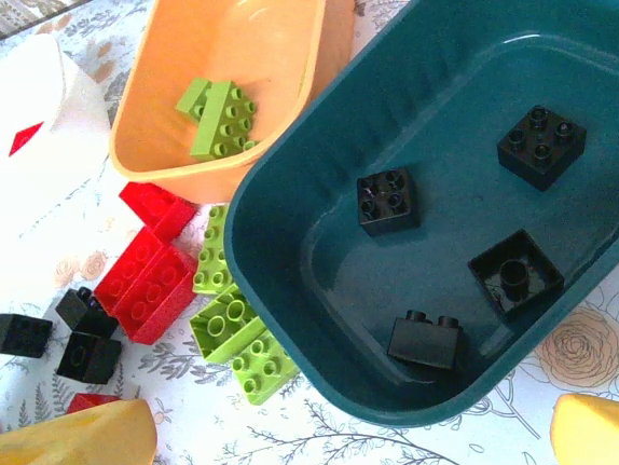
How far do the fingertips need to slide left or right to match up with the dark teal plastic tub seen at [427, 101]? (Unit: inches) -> Close to 2.0 inches right.
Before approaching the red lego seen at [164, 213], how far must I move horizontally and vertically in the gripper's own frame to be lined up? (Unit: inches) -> The gripper should go 5.4 inches left and 1.2 inches down.
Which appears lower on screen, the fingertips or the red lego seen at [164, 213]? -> The fingertips are lower in the picture.
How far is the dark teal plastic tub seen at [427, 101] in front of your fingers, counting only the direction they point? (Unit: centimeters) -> Roughly 21.6 centimeters ahead of the tips.
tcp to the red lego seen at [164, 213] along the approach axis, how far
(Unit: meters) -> 0.233 meters forward.
